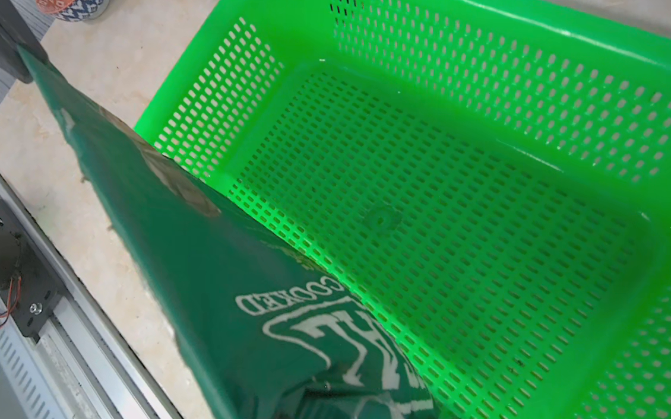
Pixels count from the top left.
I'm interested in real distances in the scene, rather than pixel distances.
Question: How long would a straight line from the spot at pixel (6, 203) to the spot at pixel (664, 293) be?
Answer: around 0.642 m

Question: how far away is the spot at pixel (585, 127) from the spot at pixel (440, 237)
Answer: around 0.107 m

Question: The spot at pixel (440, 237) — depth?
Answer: around 0.318 m

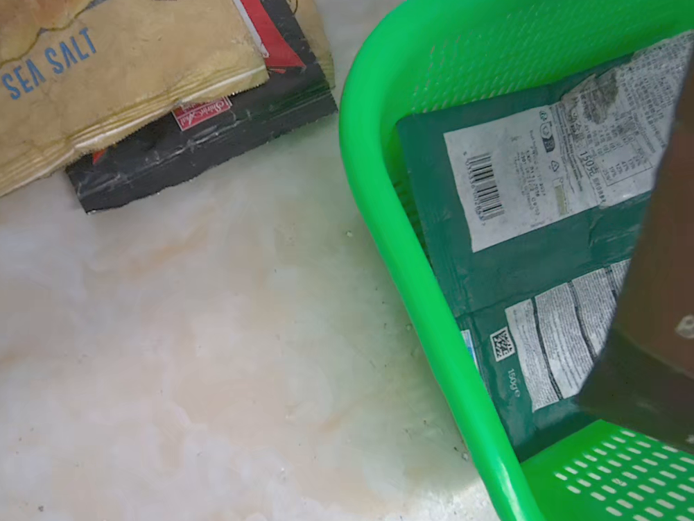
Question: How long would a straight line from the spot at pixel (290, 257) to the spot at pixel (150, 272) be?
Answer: around 0.081 m

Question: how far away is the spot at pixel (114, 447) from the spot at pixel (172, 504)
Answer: around 0.042 m

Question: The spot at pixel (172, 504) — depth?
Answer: around 0.231 m

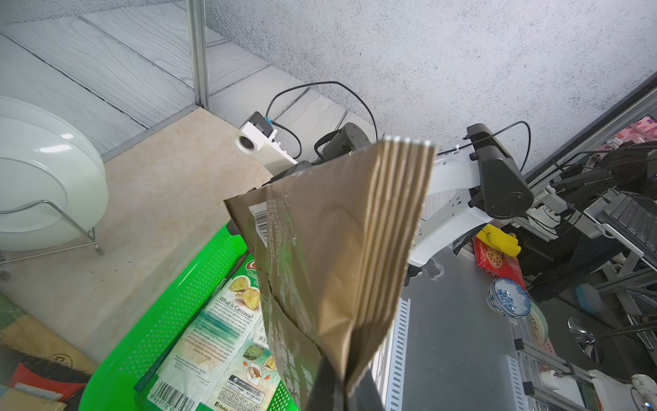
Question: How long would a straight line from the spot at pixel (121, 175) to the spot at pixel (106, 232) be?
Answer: around 0.142 m

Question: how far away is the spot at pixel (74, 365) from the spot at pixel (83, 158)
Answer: around 0.295 m

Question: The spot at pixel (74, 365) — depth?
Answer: around 0.341 m

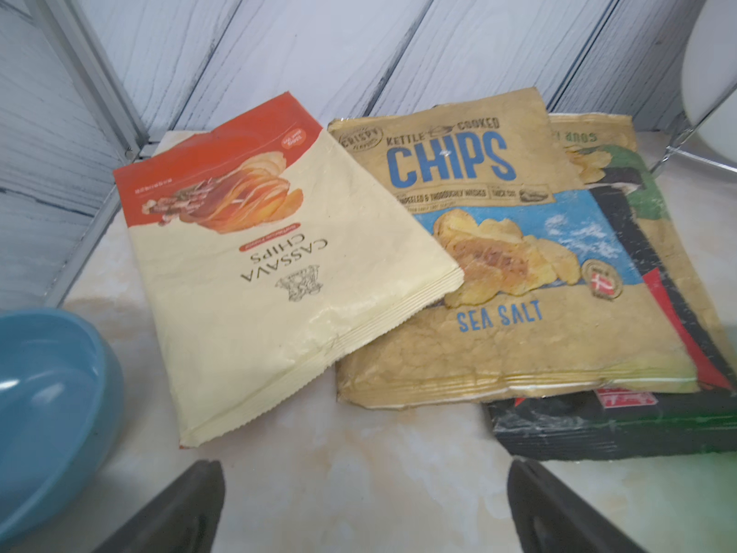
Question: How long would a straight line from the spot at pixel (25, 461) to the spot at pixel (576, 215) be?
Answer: around 0.358 m

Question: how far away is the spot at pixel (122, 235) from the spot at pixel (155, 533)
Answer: around 0.249 m

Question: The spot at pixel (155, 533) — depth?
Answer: around 0.062 m

